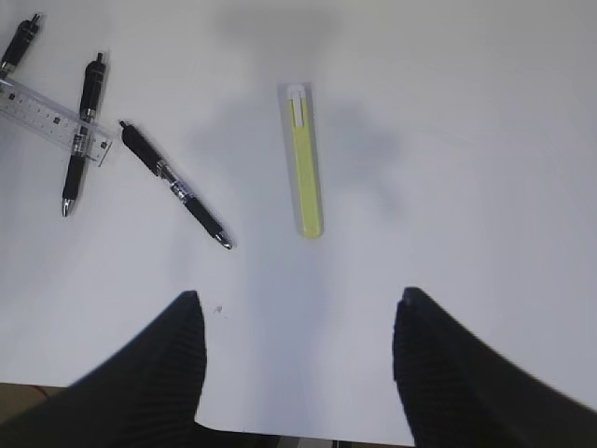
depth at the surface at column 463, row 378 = 8 centimetres
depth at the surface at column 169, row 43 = 41 centimetres
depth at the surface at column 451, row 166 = 37 centimetres
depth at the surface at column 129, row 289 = 40 centimetres
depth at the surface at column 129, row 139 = 40 centimetres
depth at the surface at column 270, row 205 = 39 centimetres
